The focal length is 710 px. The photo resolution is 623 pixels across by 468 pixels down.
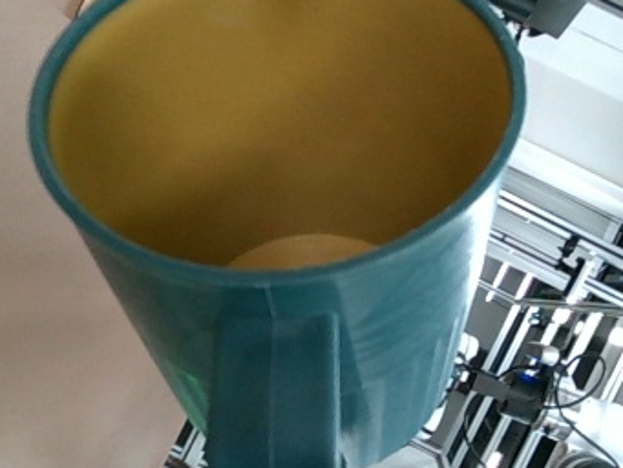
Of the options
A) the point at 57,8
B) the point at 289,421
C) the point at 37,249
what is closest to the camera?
the point at 289,421

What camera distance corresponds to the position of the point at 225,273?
3.72 inches

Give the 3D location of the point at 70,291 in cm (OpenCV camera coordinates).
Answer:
(-26.7, 6.4, 80.0)

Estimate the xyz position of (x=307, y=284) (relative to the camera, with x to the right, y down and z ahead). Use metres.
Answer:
(0.000, 0.007, 0.094)

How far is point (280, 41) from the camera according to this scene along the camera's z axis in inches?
5.83

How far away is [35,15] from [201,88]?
42.3 centimetres

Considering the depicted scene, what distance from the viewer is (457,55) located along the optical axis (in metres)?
0.130

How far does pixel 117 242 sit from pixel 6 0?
0.449 meters

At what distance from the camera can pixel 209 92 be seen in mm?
153

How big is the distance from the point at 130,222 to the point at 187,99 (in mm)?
28

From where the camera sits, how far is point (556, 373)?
1.115 metres

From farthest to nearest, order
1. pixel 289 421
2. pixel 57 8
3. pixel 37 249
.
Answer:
pixel 37 249, pixel 57 8, pixel 289 421

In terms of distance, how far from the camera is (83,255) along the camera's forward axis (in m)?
0.786

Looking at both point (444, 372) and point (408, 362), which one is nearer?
point (408, 362)

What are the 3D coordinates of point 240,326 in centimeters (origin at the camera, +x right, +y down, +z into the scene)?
(-1.0, 1.3, 9.9)

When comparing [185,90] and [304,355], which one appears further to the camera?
[185,90]

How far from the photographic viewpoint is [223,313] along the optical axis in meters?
0.099

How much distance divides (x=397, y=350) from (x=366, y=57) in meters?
0.064

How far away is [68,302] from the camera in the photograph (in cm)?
81.1

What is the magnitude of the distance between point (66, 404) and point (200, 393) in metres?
0.914

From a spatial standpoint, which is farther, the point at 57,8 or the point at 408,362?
the point at 57,8

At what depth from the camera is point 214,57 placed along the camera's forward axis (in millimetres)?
147

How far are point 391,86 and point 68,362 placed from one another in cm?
83.6
